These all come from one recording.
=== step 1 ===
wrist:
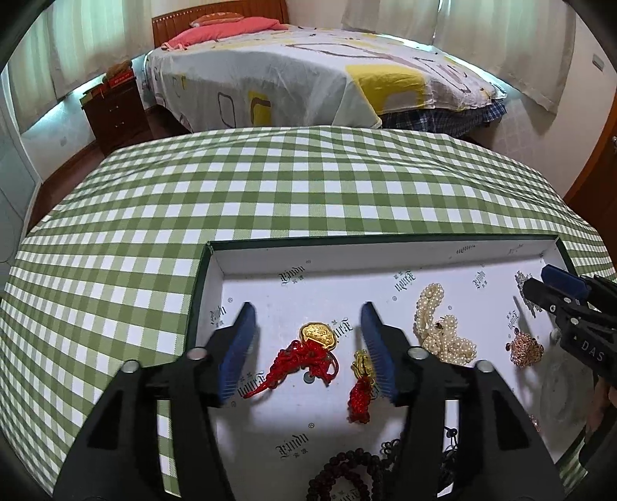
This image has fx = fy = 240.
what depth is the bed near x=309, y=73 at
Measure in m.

0.309

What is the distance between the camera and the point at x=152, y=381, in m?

0.060

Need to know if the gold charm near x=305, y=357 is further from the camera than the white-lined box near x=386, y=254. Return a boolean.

False

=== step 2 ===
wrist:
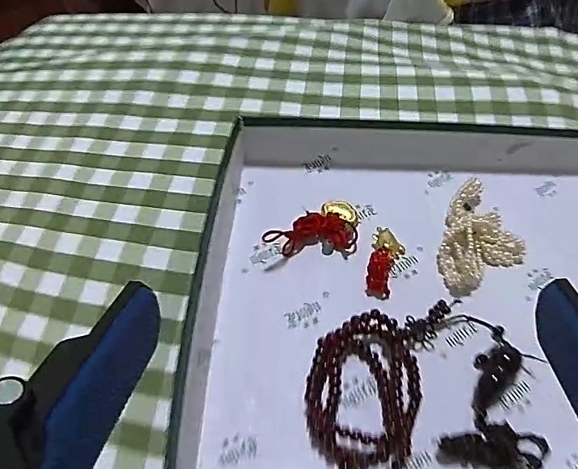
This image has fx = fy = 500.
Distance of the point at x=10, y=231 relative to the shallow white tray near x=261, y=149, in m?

0.172

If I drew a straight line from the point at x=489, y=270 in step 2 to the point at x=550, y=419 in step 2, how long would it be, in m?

0.091

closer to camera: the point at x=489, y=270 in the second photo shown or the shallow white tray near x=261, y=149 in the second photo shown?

point at x=489, y=270 in the second photo shown

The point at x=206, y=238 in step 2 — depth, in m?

0.237

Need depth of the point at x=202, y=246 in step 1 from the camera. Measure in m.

0.170

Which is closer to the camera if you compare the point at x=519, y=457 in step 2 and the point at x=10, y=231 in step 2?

point at x=519, y=457 in step 2

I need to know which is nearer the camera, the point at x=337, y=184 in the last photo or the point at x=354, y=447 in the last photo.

point at x=354, y=447 in the last photo

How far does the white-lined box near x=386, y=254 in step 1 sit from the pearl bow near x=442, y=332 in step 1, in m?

0.062

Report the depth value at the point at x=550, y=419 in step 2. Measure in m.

0.199

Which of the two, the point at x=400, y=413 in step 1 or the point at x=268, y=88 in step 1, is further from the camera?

point at x=268, y=88 in step 1

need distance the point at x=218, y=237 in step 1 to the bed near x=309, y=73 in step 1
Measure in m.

0.314

